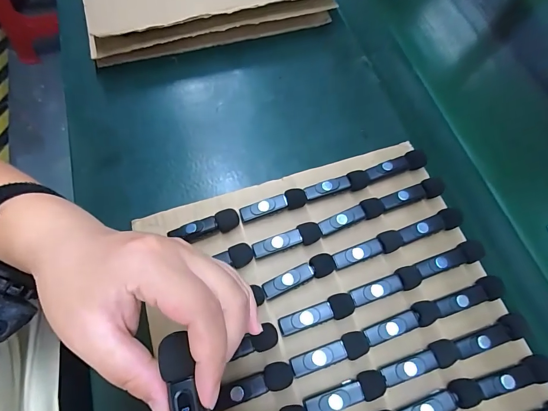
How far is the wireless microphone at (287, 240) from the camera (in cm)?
29.8
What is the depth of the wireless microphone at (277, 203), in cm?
31.3
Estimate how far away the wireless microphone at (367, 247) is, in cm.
29.7
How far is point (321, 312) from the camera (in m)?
0.26
